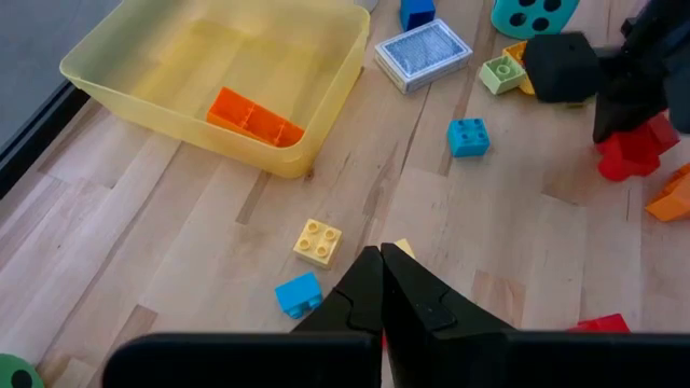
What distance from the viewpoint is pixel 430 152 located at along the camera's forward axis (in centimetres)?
35.4

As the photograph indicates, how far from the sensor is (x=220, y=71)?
40.5cm

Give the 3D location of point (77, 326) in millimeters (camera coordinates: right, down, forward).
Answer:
(-226, 107, 287)

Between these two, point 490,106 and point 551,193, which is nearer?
point 551,193

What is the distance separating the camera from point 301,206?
1.085ft

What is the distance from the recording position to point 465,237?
315 millimetres

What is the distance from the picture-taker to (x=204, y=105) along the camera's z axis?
0.384 meters

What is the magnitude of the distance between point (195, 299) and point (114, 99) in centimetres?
20.1

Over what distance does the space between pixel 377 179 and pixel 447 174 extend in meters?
0.069

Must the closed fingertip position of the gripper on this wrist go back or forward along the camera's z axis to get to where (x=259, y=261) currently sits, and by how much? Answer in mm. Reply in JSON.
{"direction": "forward", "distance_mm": 199}

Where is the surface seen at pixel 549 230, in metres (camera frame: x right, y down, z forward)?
(0.183, 0.030, 0.316)

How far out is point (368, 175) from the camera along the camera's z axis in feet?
1.128

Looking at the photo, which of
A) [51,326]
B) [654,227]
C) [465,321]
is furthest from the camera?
[654,227]

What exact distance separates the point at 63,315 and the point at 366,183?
285mm

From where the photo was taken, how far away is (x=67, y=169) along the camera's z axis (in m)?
0.353

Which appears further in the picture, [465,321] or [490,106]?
[490,106]

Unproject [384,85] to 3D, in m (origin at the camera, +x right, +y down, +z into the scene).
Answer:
(0.041, -0.126, 0.393)

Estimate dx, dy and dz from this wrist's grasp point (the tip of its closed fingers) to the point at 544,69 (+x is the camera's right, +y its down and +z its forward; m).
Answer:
(0.134, -0.113, 0.144)

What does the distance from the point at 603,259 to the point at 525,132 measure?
0.464 feet

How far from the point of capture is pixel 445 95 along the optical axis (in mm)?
385

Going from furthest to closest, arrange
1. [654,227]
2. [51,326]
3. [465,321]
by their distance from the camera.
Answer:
[654,227] > [51,326] > [465,321]

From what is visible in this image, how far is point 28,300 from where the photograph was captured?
0.297 meters

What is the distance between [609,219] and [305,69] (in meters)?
0.347

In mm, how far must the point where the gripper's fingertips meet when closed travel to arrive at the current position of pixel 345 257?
203

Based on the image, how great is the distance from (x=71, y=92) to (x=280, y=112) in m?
0.231

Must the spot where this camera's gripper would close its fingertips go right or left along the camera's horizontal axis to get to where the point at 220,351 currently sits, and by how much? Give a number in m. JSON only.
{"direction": "left", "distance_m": 0.023}
